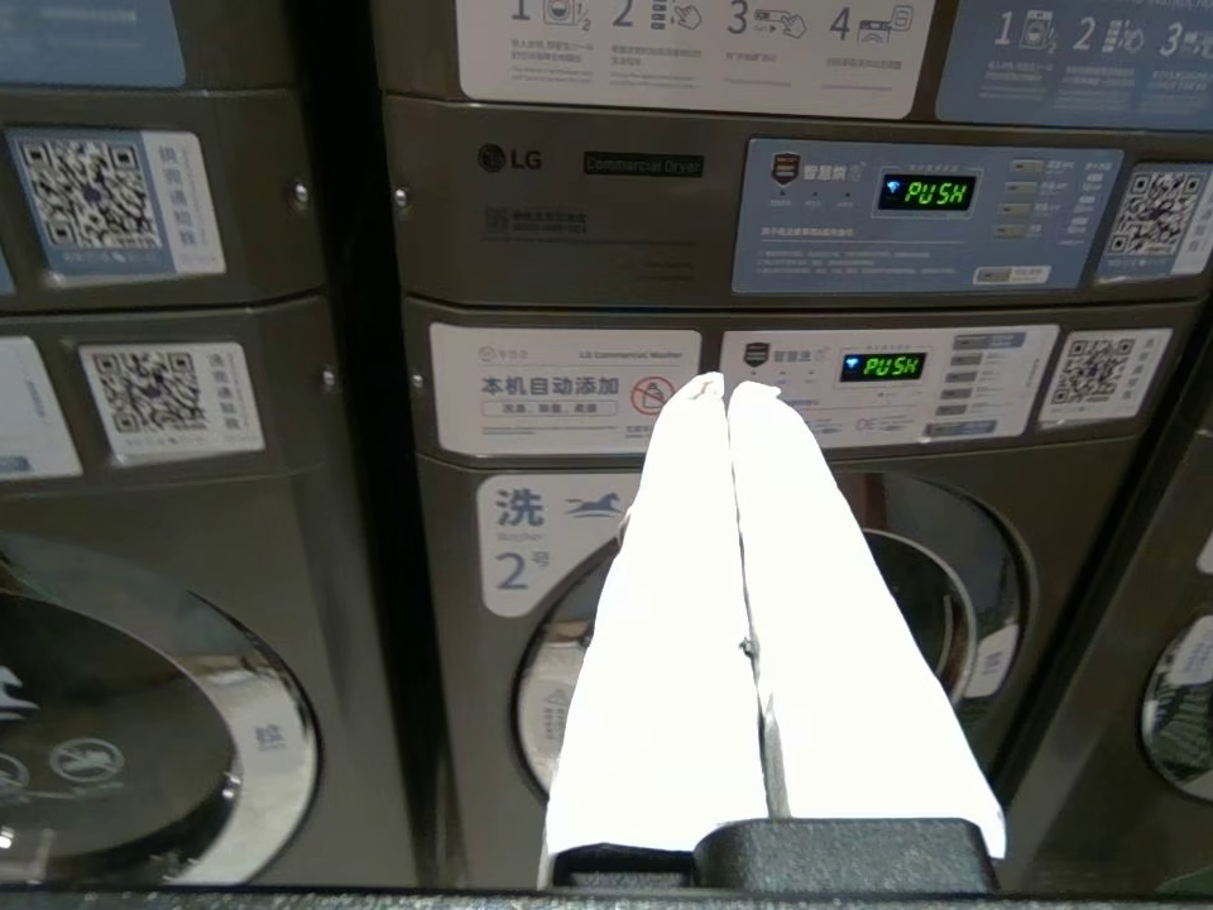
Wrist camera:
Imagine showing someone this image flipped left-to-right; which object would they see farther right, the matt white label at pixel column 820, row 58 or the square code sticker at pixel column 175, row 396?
the square code sticker
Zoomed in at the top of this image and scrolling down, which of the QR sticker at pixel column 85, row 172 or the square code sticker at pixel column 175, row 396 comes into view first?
the QR sticker
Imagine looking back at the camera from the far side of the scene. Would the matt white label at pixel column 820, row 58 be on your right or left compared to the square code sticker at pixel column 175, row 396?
left
